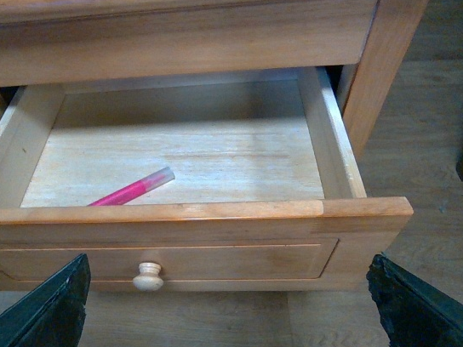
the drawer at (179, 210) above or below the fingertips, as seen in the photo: Above.
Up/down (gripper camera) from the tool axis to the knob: Down.
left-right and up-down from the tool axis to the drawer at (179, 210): 0.019 meters to the left and 0.056 meters down.
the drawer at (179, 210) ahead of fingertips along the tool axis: 0.110 meters.
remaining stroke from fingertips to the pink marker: 0.237 meters.
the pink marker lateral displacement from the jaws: 0.075 meters to the left.
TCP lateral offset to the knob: 0.045 meters to the left.
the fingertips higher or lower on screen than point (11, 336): Higher.
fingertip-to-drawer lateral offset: 0.019 meters to the left.
